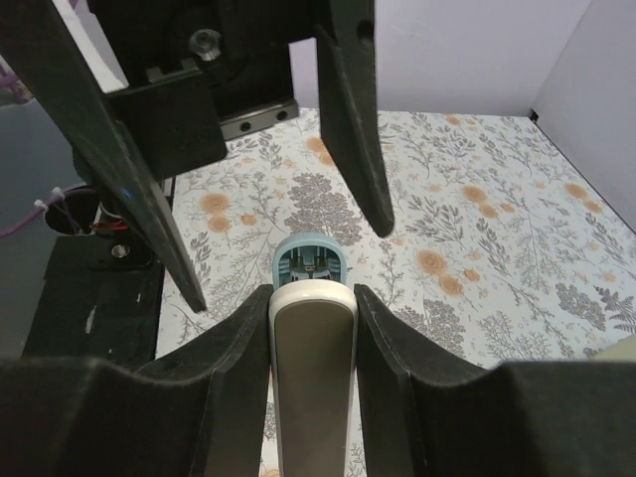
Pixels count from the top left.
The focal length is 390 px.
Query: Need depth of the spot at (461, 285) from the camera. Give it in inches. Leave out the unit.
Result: 19.6
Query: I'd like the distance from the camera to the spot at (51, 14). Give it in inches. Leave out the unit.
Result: 4.4
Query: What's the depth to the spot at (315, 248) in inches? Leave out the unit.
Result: 6.0
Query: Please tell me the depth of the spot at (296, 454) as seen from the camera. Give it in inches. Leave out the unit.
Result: 5.8
